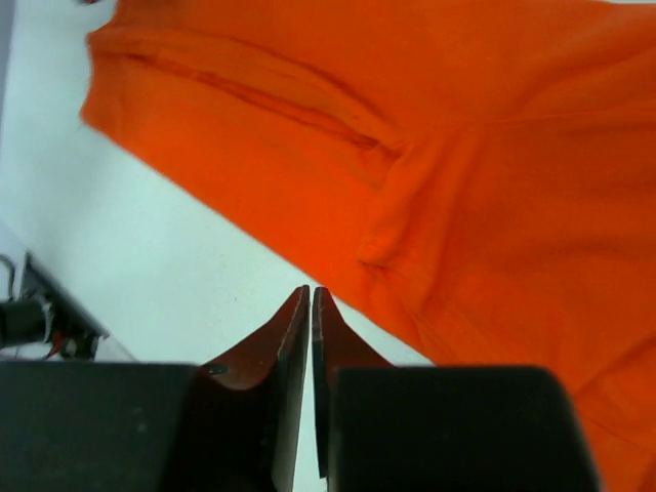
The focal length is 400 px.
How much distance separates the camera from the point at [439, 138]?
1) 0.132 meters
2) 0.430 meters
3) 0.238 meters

3) 0.238 meters

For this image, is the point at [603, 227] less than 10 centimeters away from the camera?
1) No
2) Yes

1) No

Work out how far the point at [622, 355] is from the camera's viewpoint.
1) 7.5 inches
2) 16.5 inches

1) 7.5 inches

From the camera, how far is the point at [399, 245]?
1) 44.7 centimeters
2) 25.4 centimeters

2) 25.4 centimeters

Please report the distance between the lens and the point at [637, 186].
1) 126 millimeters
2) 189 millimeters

2) 189 millimeters

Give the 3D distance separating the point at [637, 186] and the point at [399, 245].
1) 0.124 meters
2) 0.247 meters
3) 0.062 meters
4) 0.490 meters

1) 0.124 meters

